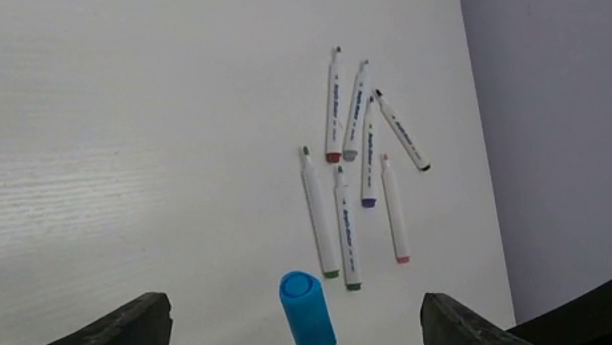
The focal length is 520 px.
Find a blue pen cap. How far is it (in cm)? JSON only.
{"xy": [301, 291], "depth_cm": 15.0}
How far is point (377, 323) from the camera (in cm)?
49.1
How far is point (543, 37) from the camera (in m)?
0.691
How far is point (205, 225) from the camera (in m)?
0.353
